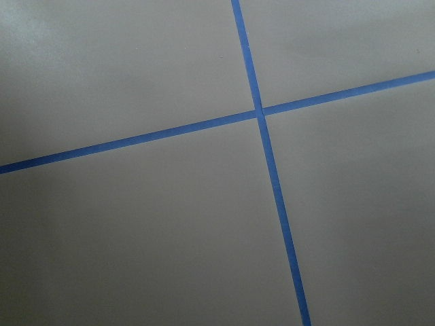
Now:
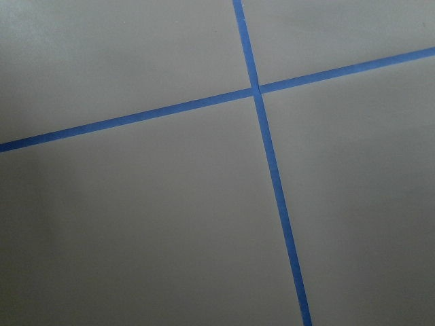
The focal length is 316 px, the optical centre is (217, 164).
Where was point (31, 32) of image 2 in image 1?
[49, 58]
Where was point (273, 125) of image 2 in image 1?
[276, 145]
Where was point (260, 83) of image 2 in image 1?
[263, 106]
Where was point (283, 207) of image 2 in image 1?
[286, 223]
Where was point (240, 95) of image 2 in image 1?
[245, 117]
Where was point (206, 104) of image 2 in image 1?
[213, 125]
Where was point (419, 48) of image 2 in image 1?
[413, 73]
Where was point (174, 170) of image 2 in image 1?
[181, 188]
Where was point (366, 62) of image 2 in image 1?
[364, 86]
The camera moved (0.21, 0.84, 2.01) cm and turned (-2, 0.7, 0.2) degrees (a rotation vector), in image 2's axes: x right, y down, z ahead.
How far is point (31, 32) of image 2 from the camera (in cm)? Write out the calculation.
Match in image 1: (49, 58)
Lens distortion: small
With the camera's turn undone = (49, 58) rotated by (2, -0.7, -0.2) degrees = (41, 45)
Parallax in y = 45 - 32 = 13 px
Pixels from centre = 45 - 164 = -119 px
Depth = (focal length * move down - pixels from centre * move ahead) / parallax = (316 * 0.84 - (-119) * 2.01) / 13 = (265.44 - (-239.19)) / 13 = 504.63 / 13 = 38.8 cm
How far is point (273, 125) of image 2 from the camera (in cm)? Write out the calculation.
Match in image 1: (276, 145)
Lens distortion: small
With the camera's turn undone = (276, 145) rotated by (2, -0.7, -0.2) degrees = (272, 134)
Parallax in y = 134 - 125 = 9 px, too small to triangulate
Depth by eye ~ 36.7 cm
